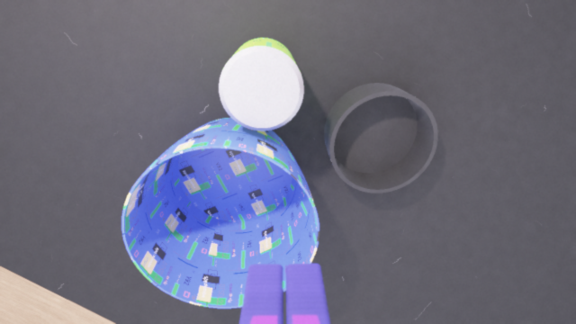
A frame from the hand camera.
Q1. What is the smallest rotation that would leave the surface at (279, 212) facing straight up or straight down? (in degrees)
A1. 79

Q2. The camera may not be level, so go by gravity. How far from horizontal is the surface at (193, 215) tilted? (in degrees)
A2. 80

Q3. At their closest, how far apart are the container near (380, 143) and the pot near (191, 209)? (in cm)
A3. 4

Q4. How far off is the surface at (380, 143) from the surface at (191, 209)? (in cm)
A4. 26

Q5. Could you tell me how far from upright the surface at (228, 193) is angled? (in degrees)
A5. 90

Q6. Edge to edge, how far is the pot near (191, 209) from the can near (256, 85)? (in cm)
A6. 1

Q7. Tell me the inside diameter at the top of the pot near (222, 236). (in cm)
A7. 18

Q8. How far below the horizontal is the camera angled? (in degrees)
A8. 66

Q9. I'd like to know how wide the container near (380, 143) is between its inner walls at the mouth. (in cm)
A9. 11

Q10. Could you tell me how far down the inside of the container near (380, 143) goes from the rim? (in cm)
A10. 4

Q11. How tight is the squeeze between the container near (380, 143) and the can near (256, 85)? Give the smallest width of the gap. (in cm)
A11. 6

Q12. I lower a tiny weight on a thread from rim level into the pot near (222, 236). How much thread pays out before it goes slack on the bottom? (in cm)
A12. 13

